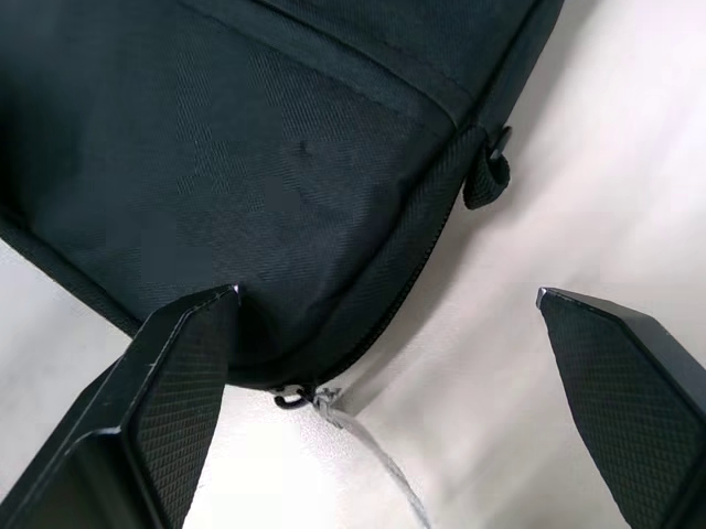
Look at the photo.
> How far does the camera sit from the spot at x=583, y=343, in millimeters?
About 85 mm
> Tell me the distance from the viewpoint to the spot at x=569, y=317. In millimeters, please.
About 90 mm
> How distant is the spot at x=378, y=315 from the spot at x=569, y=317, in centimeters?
About 4.3 cm
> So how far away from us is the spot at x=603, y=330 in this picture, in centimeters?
About 7.7 cm
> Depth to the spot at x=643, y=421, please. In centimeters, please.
About 6.7 cm
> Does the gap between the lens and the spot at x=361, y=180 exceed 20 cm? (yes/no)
No
